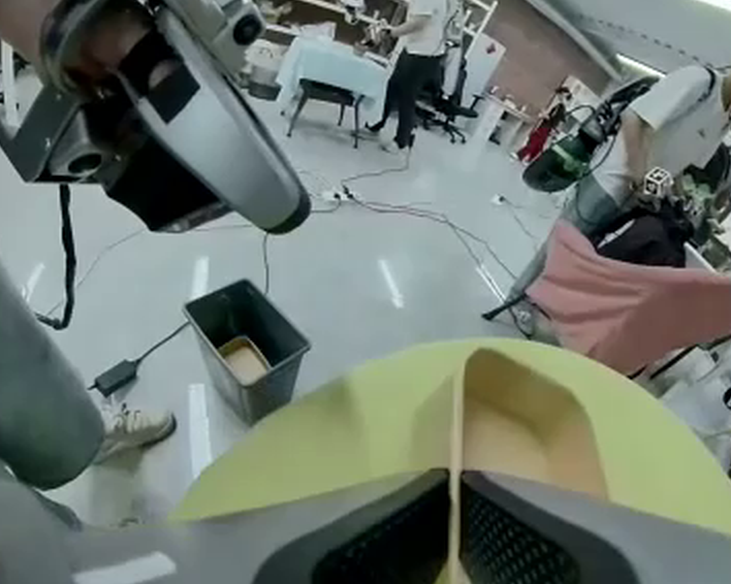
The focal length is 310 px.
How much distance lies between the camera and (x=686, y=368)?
1418 mm

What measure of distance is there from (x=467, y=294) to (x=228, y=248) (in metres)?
1.117

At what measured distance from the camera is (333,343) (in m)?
1.101

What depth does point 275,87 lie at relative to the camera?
2672mm

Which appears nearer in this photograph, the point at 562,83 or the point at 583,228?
the point at 583,228

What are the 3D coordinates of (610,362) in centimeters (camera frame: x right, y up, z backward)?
(84.3, -24.4, -84.5)

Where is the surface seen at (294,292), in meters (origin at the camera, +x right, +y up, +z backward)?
(-0.273, 0.001, -1.228)

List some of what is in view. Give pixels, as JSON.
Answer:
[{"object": "container", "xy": [527, 407]}]

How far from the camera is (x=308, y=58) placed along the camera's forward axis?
6.219 ft

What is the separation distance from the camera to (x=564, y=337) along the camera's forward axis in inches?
39.59

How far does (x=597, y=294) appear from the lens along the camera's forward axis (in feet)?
2.826

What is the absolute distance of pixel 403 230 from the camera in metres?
1.785

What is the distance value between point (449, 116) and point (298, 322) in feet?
12.768

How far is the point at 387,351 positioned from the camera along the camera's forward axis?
113.1 cm

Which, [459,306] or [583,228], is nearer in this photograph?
[583,228]

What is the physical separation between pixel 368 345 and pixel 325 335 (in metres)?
0.158

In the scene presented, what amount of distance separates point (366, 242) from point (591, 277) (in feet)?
3.472

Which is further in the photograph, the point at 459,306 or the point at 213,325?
the point at 459,306
